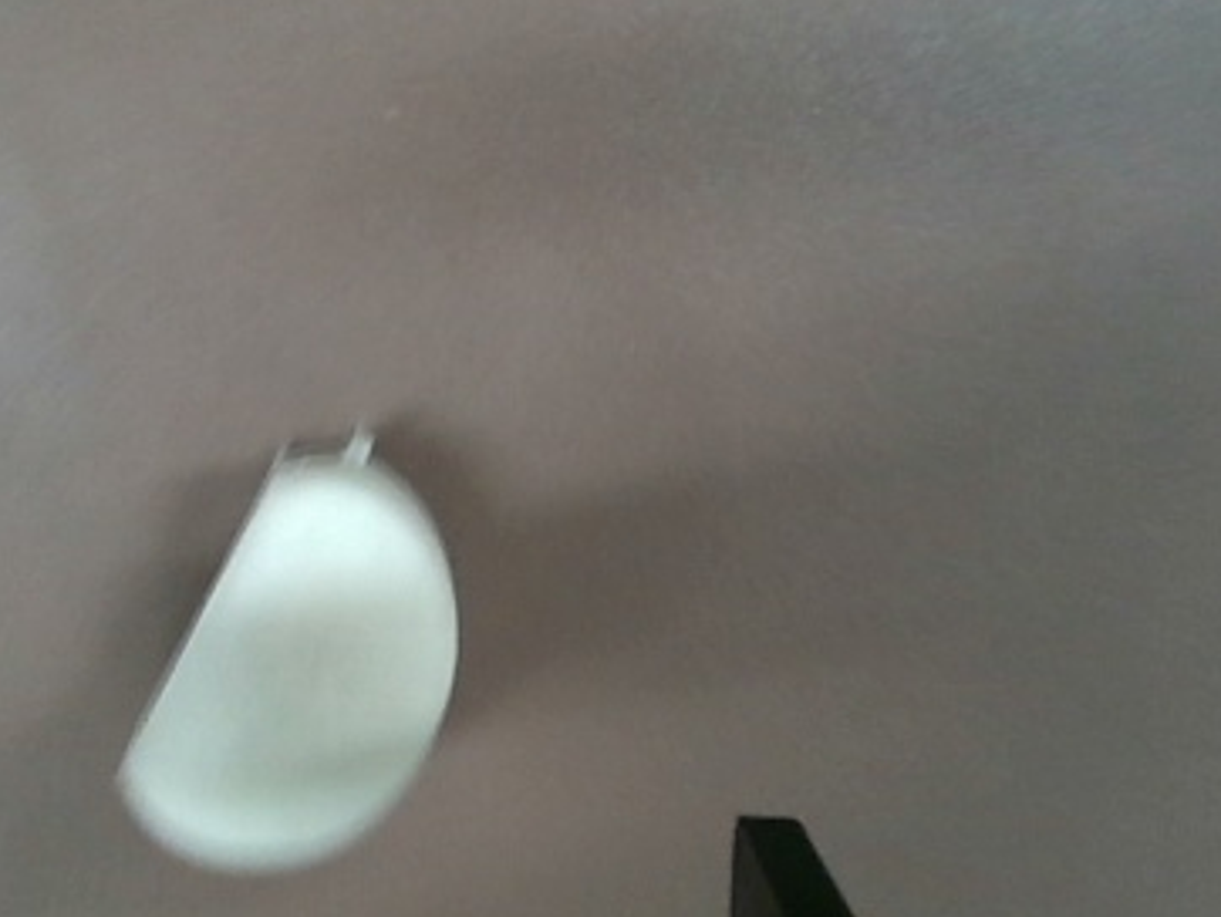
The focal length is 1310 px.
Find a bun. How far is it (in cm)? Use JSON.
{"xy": [295, 665], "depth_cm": 19.1}
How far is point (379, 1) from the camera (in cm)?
21.6
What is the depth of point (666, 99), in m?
0.219
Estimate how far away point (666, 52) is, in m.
0.218
